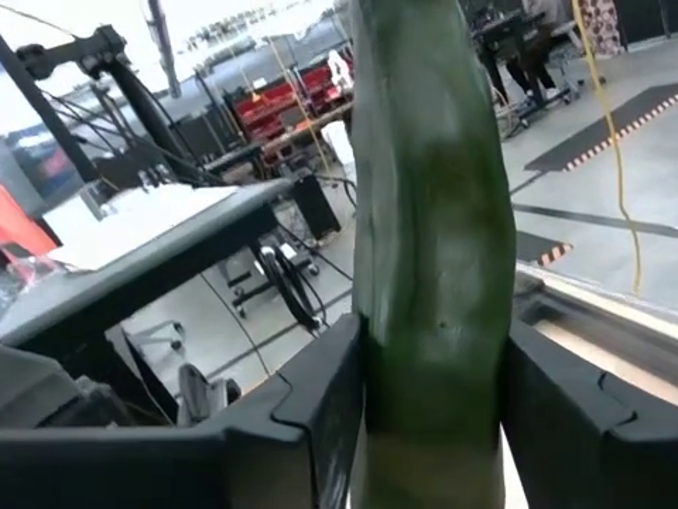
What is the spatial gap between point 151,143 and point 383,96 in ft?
3.681

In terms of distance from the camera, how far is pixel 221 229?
0.698m

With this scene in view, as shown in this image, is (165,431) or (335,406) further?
(335,406)

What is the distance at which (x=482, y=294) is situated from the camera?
86 mm

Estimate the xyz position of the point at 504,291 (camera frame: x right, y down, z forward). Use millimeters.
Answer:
(32, 7, 86)

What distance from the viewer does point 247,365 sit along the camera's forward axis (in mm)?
2464

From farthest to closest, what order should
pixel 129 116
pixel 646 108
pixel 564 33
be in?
pixel 564 33
pixel 646 108
pixel 129 116

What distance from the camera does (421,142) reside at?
0.087m

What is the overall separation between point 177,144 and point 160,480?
45.33 inches

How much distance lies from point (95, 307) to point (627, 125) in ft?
11.999

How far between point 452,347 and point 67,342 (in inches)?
26.14

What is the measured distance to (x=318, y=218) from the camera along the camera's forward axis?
3.666 meters

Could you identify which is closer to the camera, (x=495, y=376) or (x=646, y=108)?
(x=495, y=376)

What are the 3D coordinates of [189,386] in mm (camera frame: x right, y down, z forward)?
(-148, 133, 474)

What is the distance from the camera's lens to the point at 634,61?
183.90 inches

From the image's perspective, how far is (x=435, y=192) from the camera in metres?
0.087

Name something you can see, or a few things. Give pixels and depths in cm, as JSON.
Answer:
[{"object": "green cucumber", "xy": [430, 212], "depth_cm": 8.7}]

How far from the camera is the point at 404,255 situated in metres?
0.088
